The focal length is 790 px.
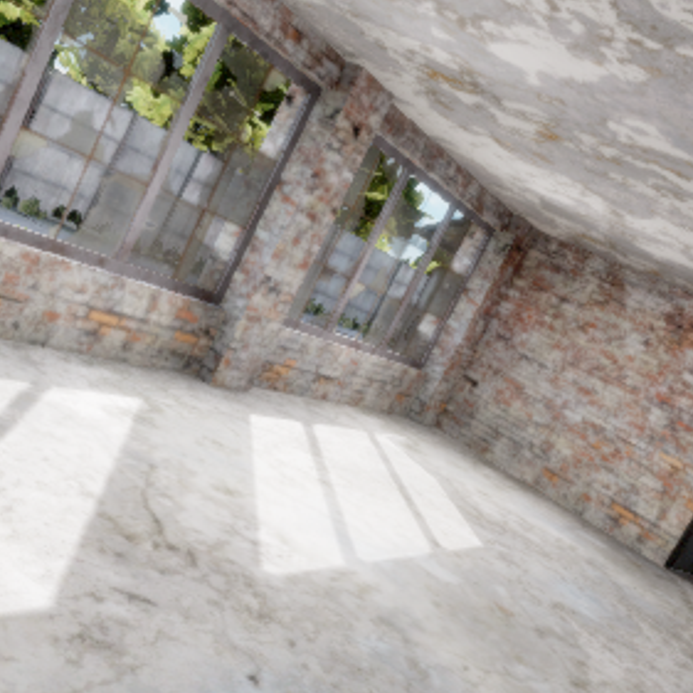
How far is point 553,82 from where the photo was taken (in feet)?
16.6

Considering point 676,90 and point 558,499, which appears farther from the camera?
point 558,499

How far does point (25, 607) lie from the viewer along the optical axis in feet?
9.32

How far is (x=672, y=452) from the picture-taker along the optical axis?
32.9ft

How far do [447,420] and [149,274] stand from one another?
612 centimetres

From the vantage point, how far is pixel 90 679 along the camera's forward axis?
2633mm

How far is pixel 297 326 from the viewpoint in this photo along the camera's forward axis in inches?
338

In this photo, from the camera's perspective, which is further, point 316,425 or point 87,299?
point 316,425

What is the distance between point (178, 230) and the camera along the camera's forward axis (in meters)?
26.4

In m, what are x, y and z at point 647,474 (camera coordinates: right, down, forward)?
(3.84, 1.67, 10.11)

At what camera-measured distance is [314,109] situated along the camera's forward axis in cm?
730

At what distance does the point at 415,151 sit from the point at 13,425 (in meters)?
5.59

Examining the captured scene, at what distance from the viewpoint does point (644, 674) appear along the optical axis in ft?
18.1

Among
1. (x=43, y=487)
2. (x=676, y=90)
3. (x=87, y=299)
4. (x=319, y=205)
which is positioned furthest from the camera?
(x=319, y=205)

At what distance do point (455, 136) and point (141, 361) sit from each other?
3827 mm

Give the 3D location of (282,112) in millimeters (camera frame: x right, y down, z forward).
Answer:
(-608, -2175, 7492)

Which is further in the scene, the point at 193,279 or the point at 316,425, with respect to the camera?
the point at 193,279

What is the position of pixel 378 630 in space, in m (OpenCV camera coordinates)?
(0.17, 1.51, 4.11)

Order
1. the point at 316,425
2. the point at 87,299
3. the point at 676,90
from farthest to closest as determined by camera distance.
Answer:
the point at 316,425 > the point at 87,299 > the point at 676,90

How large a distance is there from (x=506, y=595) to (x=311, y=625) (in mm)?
2385

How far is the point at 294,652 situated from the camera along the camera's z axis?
3.47 metres

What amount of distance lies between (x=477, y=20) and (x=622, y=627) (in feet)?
15.6

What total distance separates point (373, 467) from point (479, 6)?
4325 millimetres
